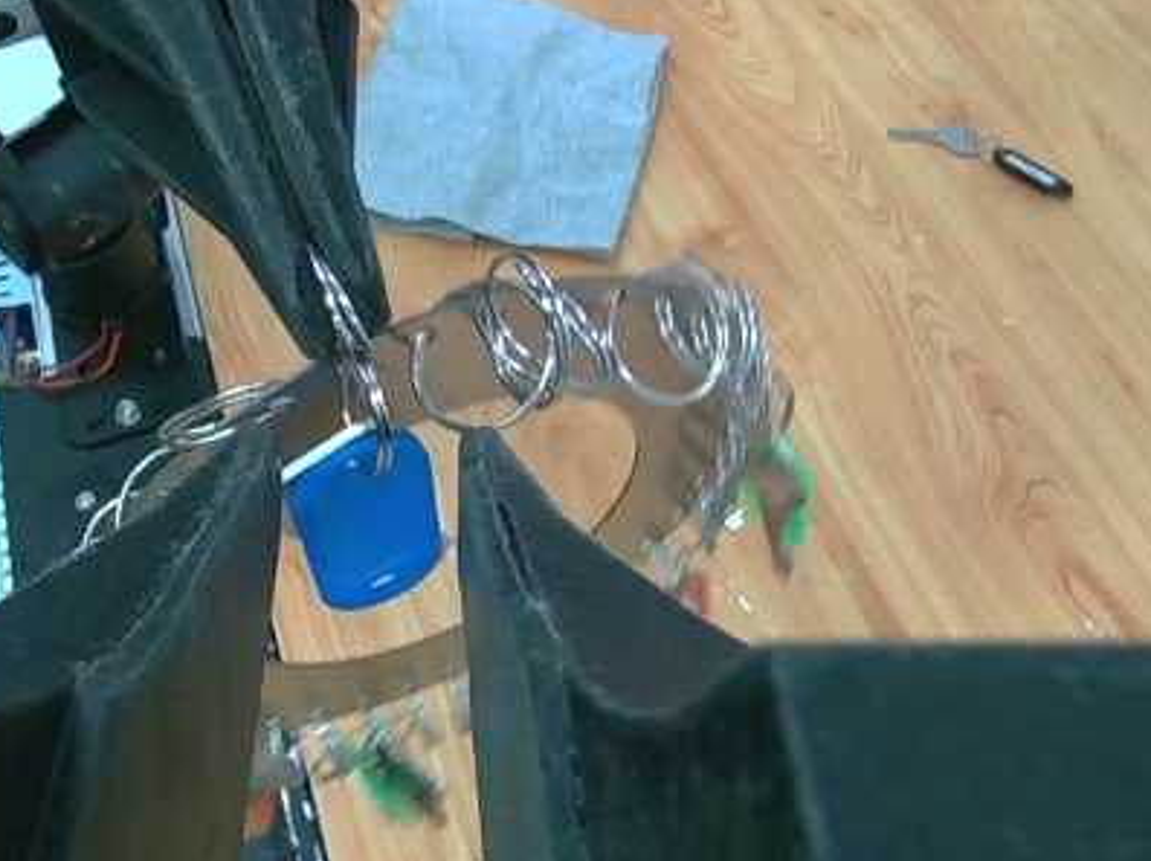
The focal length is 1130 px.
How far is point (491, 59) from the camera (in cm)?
69.4
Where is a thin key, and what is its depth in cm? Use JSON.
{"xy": [966, 140], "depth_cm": 66.6}
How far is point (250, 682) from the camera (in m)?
0.123
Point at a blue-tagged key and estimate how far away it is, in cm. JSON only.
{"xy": [369, 529], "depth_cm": 16.7}
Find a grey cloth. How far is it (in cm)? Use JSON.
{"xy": [503, 108], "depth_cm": 67.4}
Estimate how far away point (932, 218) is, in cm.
63.6
